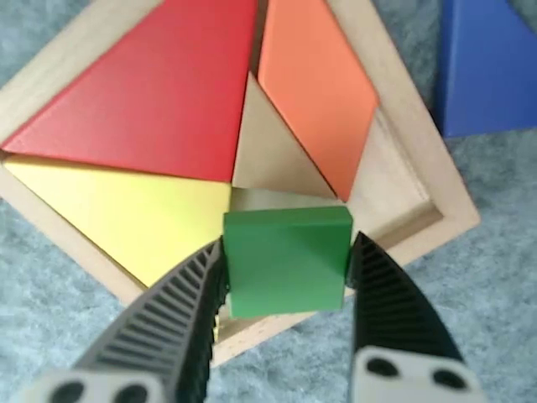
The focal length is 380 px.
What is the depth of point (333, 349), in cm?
16.3
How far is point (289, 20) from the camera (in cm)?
9.6
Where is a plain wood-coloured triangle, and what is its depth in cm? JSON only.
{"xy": [273, 143], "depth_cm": 11.1}
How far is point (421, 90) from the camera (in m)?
0.114
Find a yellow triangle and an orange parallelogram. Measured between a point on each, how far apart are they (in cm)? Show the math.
Yellow triangle: pixel (127, 211), depth ≈ 11.9 cm
Orange parallelogram: pixel (315, 84), depth ≈ 10.4 cm
Offset across the image ≈ 6.6 cm
Depth offset = 11.9 - 10.4 = 1.5 cm
Total distance = √(offset across the image² + depth offset²) = √(6.6² + 1.5²) = 6.8 cm
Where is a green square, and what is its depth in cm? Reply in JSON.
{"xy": [287, 261], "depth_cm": 11.1}
